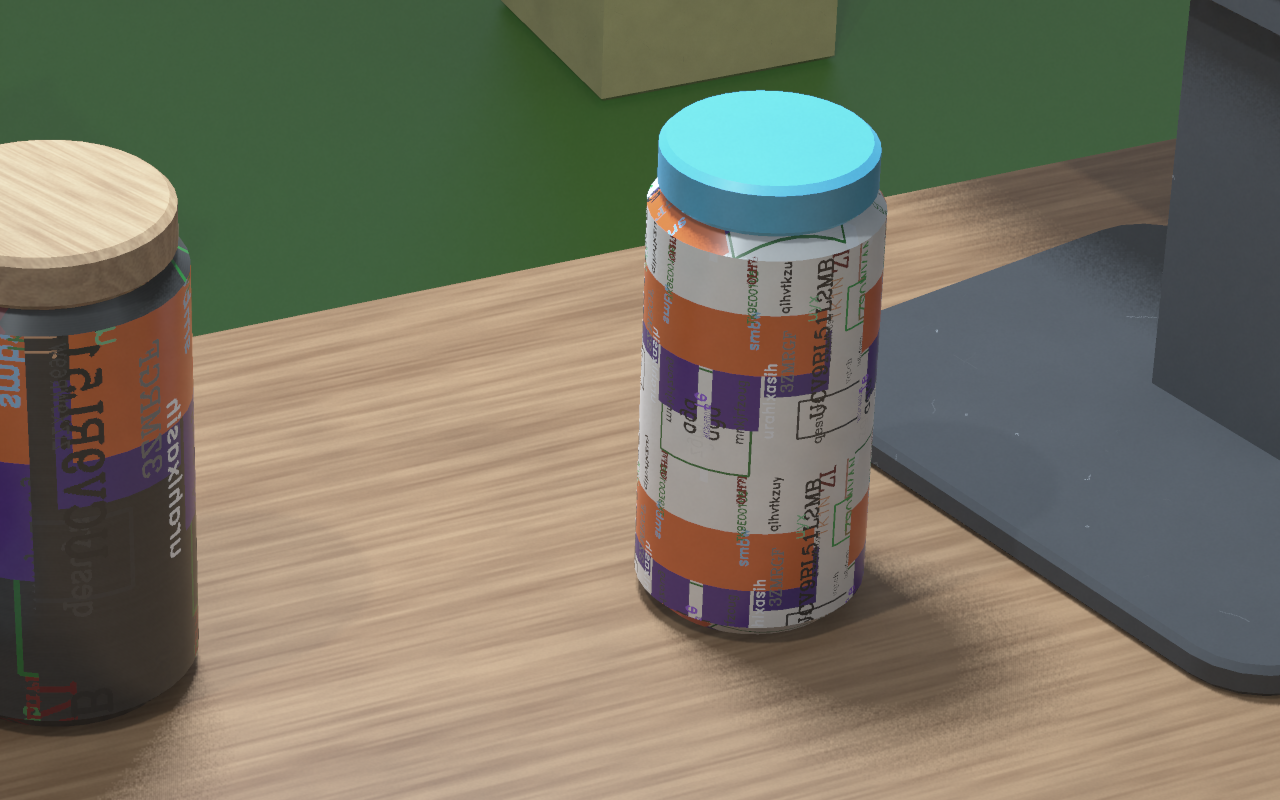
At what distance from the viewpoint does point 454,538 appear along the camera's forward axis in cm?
130.6

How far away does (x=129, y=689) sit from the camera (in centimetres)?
121.4

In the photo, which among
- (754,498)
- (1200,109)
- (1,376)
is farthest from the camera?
(1200,109)

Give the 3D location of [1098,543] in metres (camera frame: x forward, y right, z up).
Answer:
(1.296, 0.130, -0.041)

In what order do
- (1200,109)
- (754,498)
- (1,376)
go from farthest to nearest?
1. (1200,109)
2. (754,498)
3. (1,376)

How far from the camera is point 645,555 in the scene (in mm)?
1271

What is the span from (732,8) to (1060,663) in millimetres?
2305

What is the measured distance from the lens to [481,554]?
1.30 m

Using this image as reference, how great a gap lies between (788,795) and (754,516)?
0.08 meters

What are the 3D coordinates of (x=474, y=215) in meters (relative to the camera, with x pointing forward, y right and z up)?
(3.360, -0.122, 0.136)

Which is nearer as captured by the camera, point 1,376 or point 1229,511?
point 1,376

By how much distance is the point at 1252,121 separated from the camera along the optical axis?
1.30 metres

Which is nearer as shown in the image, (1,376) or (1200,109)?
(1,376)

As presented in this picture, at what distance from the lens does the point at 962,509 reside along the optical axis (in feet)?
4.32

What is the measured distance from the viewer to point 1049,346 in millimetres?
1392

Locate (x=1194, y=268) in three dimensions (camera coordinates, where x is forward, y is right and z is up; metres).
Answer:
(1.344, 0.163, 0.039)

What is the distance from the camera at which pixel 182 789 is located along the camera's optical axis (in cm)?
119.6

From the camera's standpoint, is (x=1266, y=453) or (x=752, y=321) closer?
(x=752, y=321)

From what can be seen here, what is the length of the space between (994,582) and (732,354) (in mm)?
126

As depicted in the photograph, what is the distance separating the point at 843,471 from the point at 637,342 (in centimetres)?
17.4

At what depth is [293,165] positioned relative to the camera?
3.42 m

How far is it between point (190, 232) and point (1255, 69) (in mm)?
2088

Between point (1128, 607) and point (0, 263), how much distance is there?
33.3 cm
